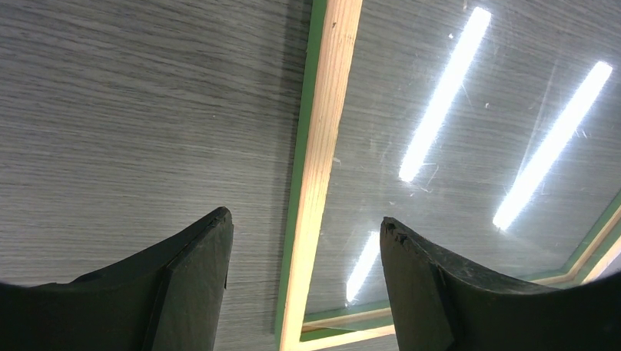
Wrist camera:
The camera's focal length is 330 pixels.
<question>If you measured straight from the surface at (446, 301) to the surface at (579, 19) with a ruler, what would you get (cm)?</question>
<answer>Roughly 20.8 centimeters.</answer>
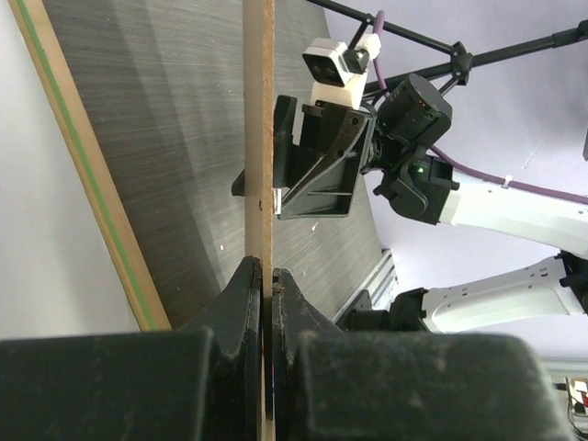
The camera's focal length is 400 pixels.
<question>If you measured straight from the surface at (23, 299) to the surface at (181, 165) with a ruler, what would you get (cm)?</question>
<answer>Roughly 19.9 centimeters.</answer>
